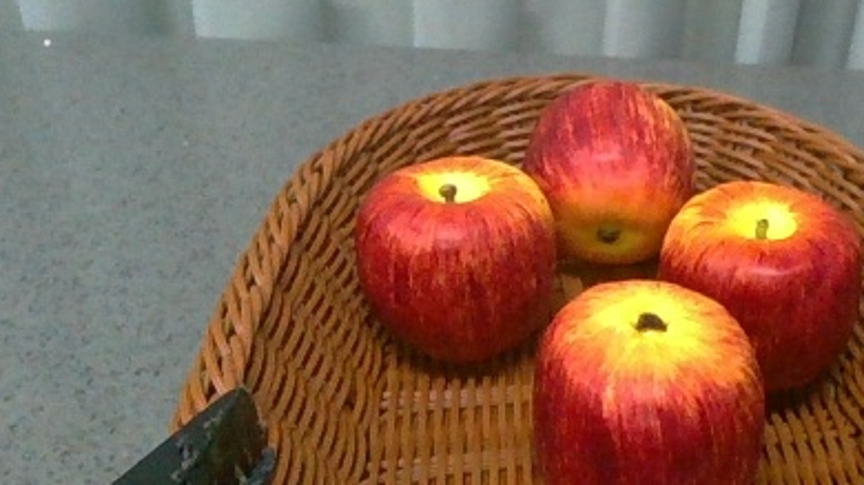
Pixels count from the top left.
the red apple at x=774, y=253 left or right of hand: right
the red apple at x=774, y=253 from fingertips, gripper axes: 6.7 cm right / 8.1 cm down / 15.9 cm forward
